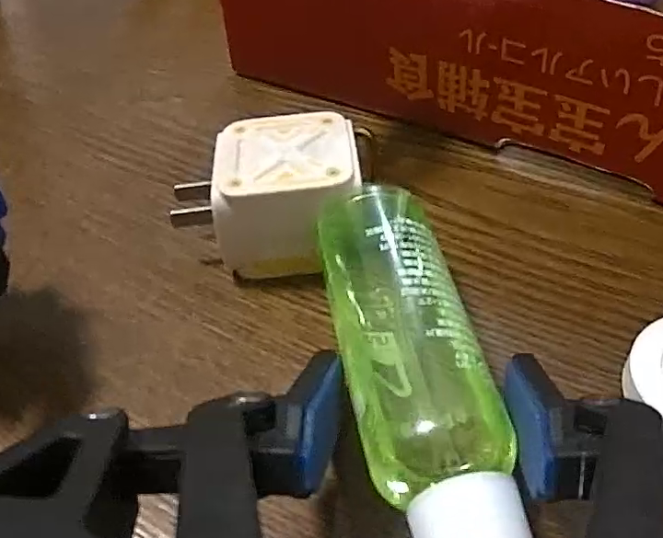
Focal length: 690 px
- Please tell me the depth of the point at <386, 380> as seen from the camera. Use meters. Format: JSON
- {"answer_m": 0.126}
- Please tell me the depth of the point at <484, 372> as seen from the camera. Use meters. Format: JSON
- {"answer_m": 0.129}
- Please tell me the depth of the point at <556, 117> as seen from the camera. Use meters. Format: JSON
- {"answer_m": 0.216}
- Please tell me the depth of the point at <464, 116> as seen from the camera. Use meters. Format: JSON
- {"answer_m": 0.240}
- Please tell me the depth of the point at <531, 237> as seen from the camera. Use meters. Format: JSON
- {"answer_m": 0.210}
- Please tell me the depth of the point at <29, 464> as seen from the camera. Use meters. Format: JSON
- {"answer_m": 0.080}
